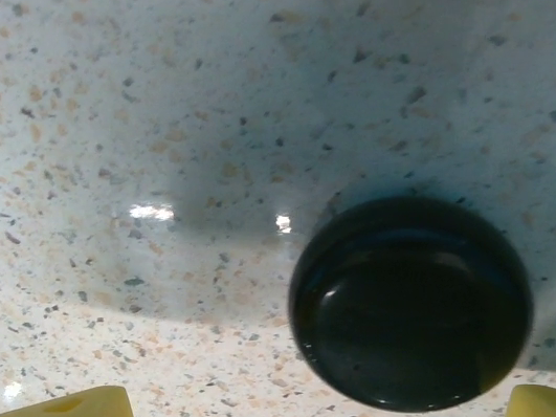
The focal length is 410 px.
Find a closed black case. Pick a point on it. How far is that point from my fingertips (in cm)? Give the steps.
Where the fingertips would meet: pixel (317, 406), depth ≈ 9.3 cm
Closed black case: pixel (412, 303), depth ≈ 8.0 cm
Ahead = object depth − fingertip depth = 8.0 − 9.3 = -1.3 cm
Right of the fingertips ≈ 1.8 cm
Down from the fingertips ≈ -2.5 cm
Straight-line distance = √(ahead² + right² + down²) = √((-1.3)² + 1.8² + (-2.5)²) = 3.3 cm
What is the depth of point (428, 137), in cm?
7.9
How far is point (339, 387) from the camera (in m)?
0.093
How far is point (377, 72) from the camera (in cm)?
7.5
